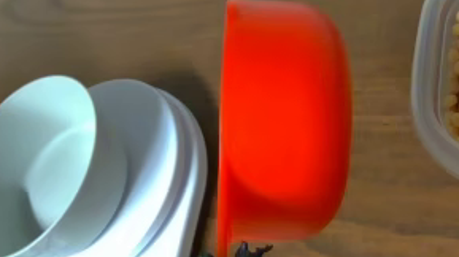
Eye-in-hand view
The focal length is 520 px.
The scoop seen at x=286, y=83 is roughly 2.4 centimeters across.
End to end, the scoop seen at x=286, y=83 spans about 4.7 centimeters.
The distance between the lens and the scoop seen at x=286, y=83 is 9.3 centimeters.
